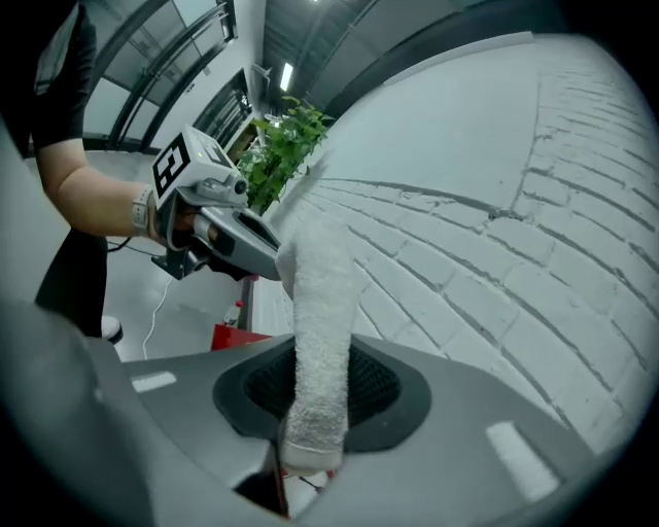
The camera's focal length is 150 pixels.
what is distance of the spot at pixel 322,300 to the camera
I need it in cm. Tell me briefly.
Looks like 9.1 centimetres.
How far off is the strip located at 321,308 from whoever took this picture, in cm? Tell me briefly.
8.9 centimetres from the camera.
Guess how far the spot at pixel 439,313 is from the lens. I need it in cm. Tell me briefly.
Depth: 21.0 centimetres.
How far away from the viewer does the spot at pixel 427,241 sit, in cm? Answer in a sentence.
I'd say 27.9 centimetres.
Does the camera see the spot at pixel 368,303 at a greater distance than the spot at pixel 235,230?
yes
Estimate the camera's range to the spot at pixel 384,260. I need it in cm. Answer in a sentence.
I'd estimate 34.2 centimetres.
